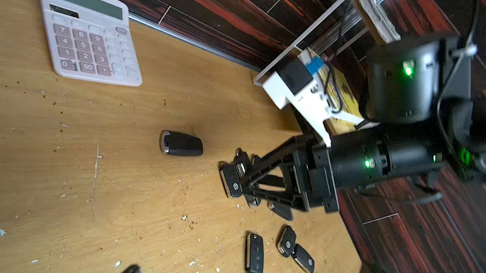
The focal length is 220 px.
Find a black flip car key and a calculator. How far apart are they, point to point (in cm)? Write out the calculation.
Black flip car key: at (254, 265), depth ≈ 38.3 cm
Calculator: at (92, 51), depth ≈ 34.2 cm
Difference across the image ≈ 41.0 cm
Depth difference = 38.3 − 34.2 = 4.1 cm
Distance = √(difference across the image² + depth difference²) = √(41.0² + 4.1²) = 41.2 cm
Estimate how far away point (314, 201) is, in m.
0.22
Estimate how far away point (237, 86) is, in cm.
64.0
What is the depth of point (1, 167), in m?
0.23
